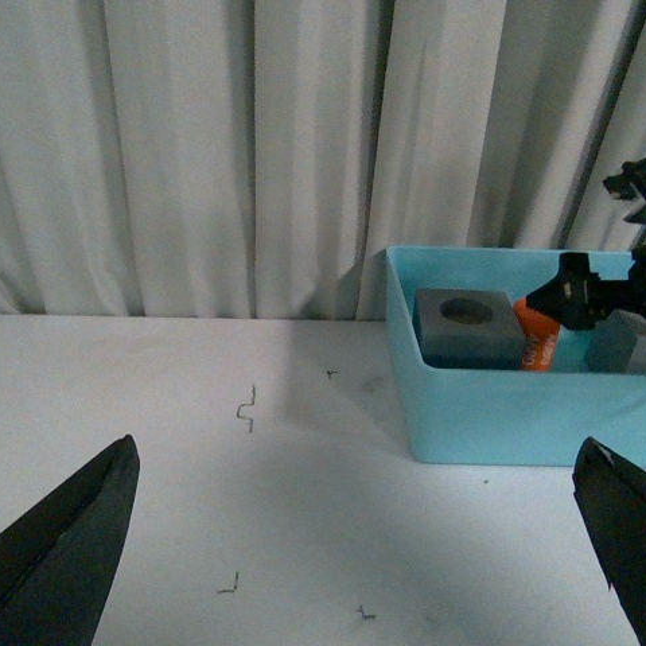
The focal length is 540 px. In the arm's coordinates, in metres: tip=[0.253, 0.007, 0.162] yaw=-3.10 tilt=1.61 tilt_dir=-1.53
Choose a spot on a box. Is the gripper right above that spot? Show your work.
Box: pixel (514, 423)
Spot straight below the gripper: below the image
Offset right in the image ≈ 0.171 m
Offset up in the image ≈ 0.262 m
Image right, in the arm's axes = (cos(yaw), sin(yaw)) = (cos(-3.10), sin(-3.10)) = (-0.999, -0.042)
Image up, in the arm's axes = (-sin(yaw), cos(yaw)) = (0.042, -0.999)
Move = offset right × image right + offset up × image up = 0.171 × (-0.999, -0.042) + 0.262 × (0.042, -0.999) = (-0.160, -0.269) m
Target = tip + move = (0.253, 0.007) + (-0.160, -0.269) = (0.093, -0.262) m
Distance to move = √((-0.160)² + (-0.269)²) = 0.313 m
Lined up (within 0.02 m)? 0.313 ≥ 0.02, so no
